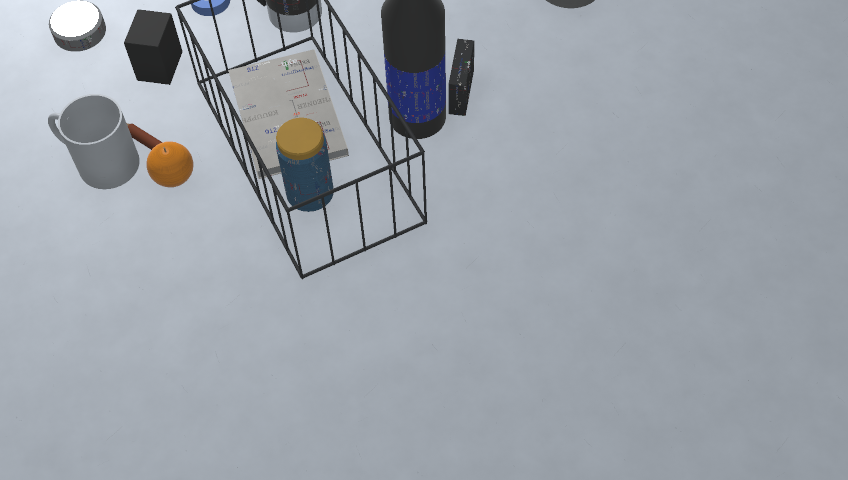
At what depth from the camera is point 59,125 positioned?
1.69m

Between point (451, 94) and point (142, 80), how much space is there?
1.621ft

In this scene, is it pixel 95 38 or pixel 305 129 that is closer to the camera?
pixel 305 129

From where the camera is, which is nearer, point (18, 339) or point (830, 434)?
point (830, 434)

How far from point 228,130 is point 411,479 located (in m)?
0.59

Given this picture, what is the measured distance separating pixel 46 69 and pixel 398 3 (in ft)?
2.12

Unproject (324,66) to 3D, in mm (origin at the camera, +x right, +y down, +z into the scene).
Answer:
(-158, -275, 1885)

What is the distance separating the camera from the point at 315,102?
1.82 m

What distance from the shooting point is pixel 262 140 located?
70.34 inches

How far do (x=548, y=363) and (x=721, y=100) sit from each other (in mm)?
531

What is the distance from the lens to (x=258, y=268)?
5.549 ft

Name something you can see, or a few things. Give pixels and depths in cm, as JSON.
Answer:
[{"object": "mug", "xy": [93, 125], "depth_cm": 177.6}]

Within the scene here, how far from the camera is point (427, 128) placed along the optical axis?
1.79 meters

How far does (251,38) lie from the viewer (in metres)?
1.85

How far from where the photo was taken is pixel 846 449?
1.53 metres

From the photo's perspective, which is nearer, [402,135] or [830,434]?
[830,434]

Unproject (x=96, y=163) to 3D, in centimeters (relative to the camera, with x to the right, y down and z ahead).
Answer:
(-47.2, -11.0, 171.4)

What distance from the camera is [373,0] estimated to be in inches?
77.07
